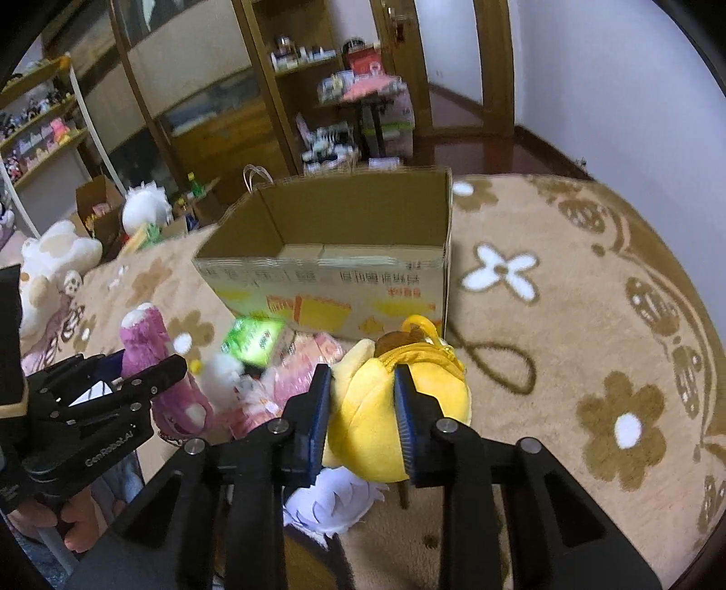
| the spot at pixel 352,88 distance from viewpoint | 35.9 inches |
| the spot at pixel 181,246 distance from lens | 20.0 inches |
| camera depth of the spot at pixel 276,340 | 10.6 inches |
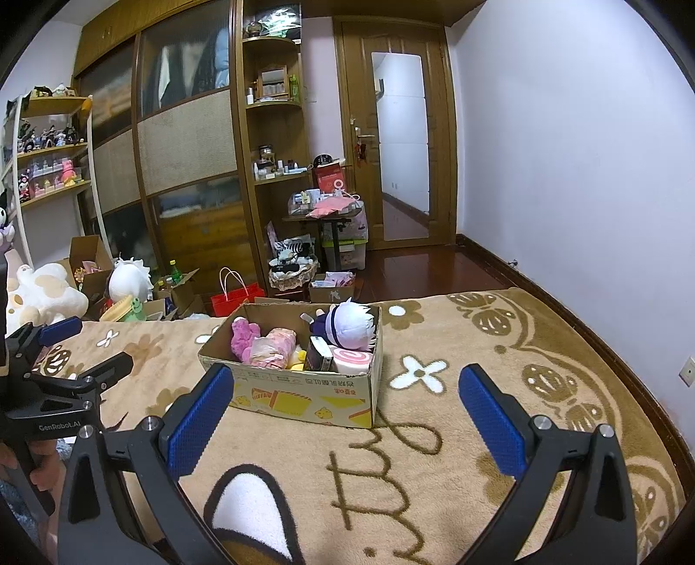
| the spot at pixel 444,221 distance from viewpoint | 83.7 inches |
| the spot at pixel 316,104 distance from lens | 63.0 inches |
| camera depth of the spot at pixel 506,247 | 61.6 inches |
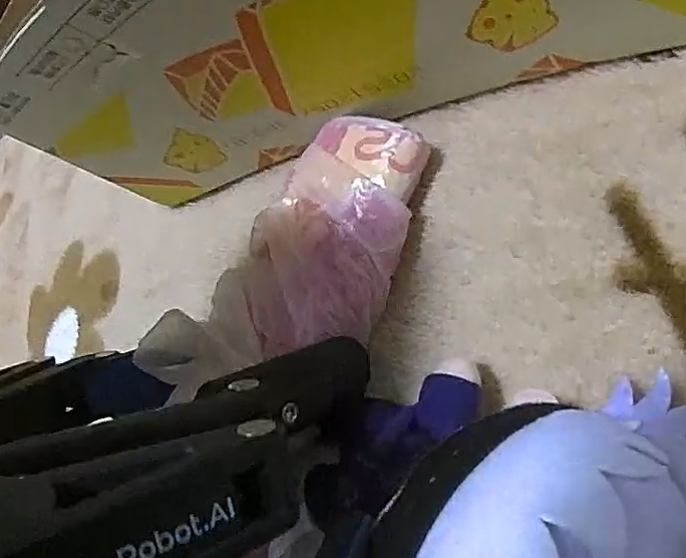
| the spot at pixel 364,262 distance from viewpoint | 6.7 inches |
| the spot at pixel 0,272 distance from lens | 16.4 inches |
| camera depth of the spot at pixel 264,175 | 9.3 inches |
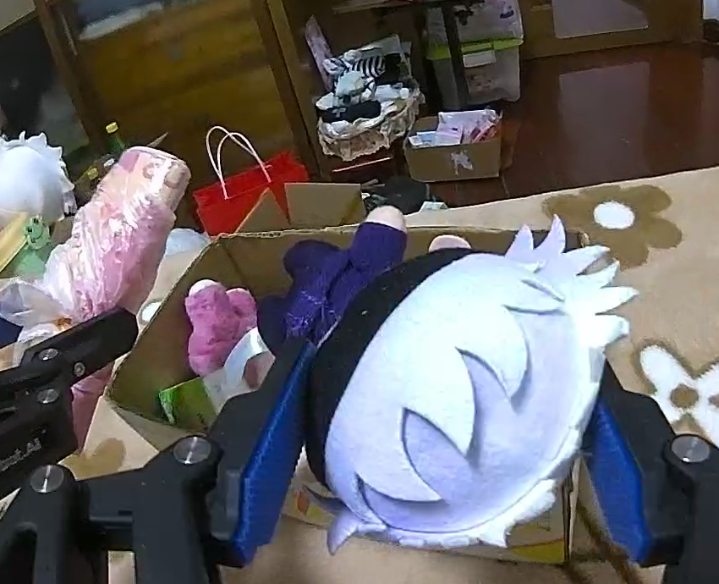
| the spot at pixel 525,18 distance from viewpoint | 64.9 inches |
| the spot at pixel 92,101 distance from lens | 56.1 inches |
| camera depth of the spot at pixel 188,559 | 2.4 inches |
